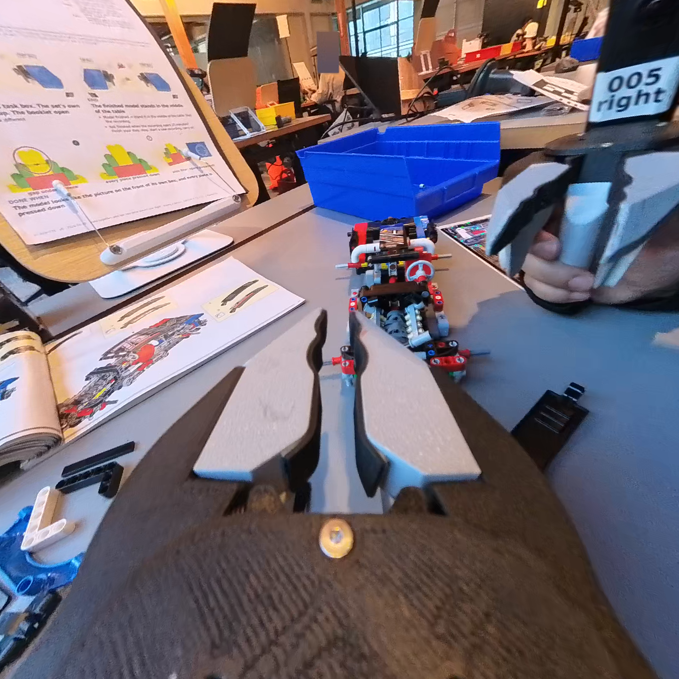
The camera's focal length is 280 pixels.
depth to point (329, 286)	35.1 cm
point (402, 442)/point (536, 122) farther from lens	Point (536, 122)
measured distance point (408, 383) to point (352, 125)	317.4 cm
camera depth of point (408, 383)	8.9 cm
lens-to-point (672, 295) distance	22.4 cm
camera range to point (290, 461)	6.8 cm
